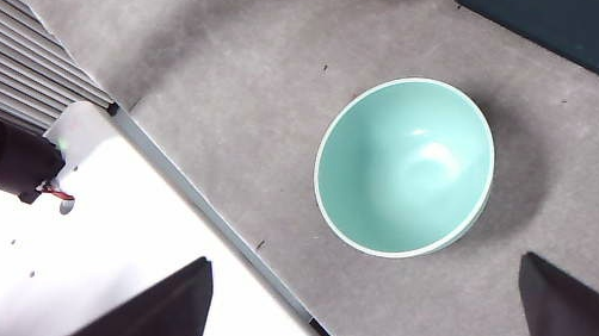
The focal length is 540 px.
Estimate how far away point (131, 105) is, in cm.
54.2
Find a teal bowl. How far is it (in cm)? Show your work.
Position in the image: (406, 156)
Edges: (403, 79), (403, 256)
Apparent size = 256 − 79 = 177 px
Physical size ≈ 11.9 cm
Distance from the camera = focal length × physical size / apparent size = 540 × 11.9 / 177 = 36.3 cm
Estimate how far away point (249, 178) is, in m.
0.453
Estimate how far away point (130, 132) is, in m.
0.551
